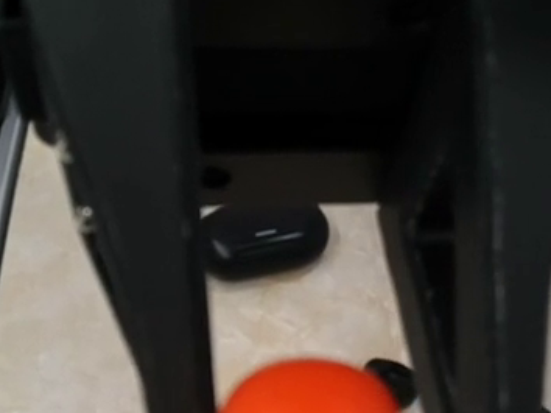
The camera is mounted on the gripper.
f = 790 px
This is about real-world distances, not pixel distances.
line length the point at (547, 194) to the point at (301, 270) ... 0.290m
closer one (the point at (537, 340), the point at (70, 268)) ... The point at (537, 340)
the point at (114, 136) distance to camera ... 0.094m
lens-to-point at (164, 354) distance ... 0.091m
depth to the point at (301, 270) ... 0.387m
